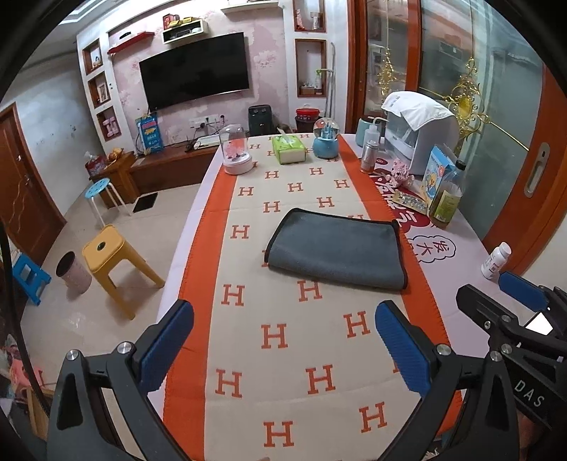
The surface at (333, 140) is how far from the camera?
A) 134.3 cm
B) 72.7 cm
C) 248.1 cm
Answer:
B)
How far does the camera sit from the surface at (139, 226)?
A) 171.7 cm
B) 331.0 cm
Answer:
A)
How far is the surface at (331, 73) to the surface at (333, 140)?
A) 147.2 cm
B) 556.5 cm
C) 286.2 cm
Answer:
A)
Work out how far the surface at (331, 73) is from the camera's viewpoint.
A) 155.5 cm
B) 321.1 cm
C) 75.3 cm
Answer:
A)
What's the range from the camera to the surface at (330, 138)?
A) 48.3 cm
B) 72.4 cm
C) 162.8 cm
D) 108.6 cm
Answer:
B)
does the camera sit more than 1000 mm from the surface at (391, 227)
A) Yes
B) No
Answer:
B)
